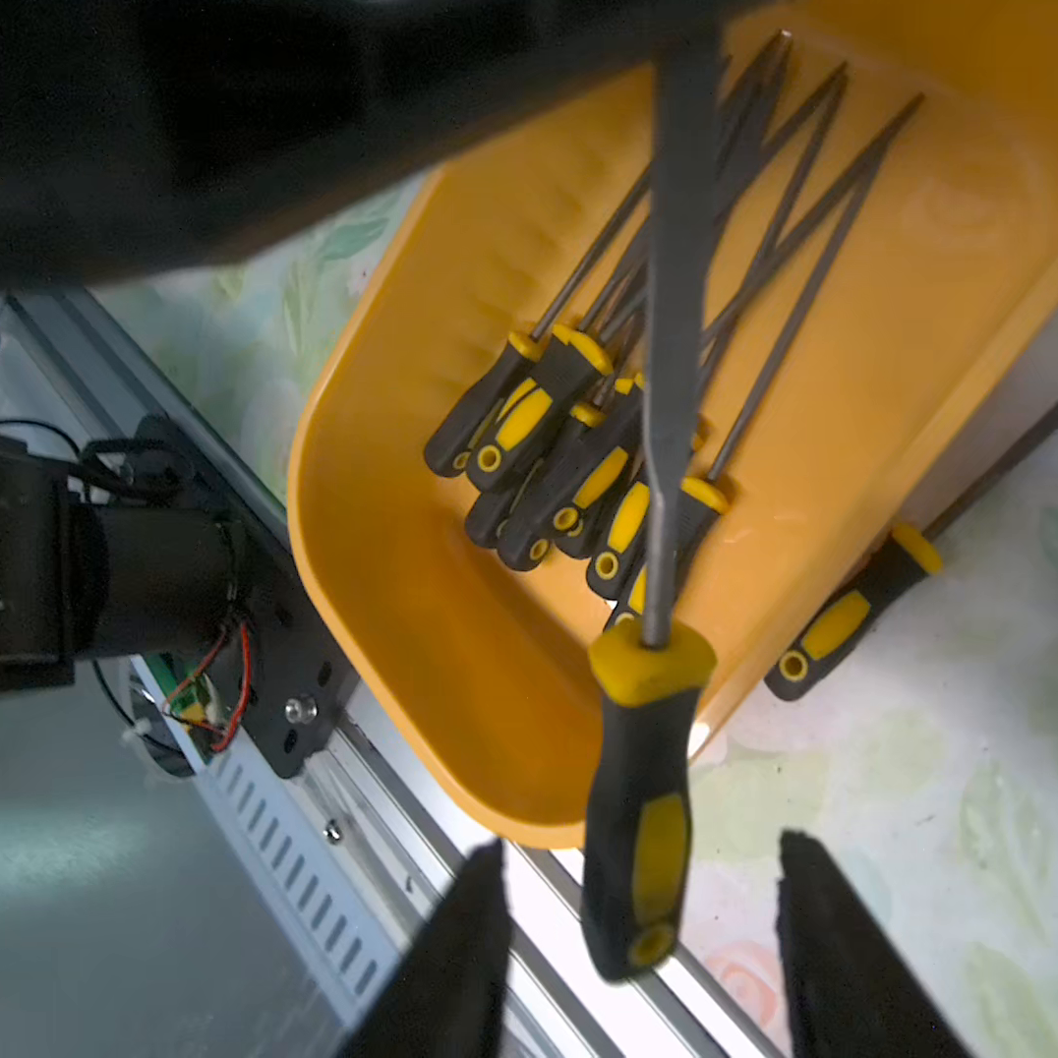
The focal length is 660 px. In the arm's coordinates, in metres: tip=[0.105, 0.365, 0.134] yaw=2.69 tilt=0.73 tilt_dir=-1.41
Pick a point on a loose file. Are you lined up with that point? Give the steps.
Loose file: pixel (852, 612)
Going straight down, the gripper lands at: (625, 861)
Gap right in the picture ≈ 0.016 m
Gap up in the picture ≈ 0.028 m
Picture right, in the arm's axes = (cos(yaw), sin(yaw)) = (cos(2.69), sin(2.69)) = (-0.900, 0.436)
Picture up, in the arm's axes = (-sin(yaw), cos(yaw)) = (-0.436, -0.900)
Move = gap right × picture right + gap up × picture up = 0.016 × (-0.900, 0.436) + 0.028 × (-0.436, -0.900) = (-0.027, -0.018) m
Target = tip + move = (0.105, 0.365) + (-0.027, -0.018) = (0.078, 0.347) m
Length of the move = √((-0.027)² + (-0.018)²) = 0.032 m
Lined up (within 0.02 m)? 0.032 ≥ 0.02, so no
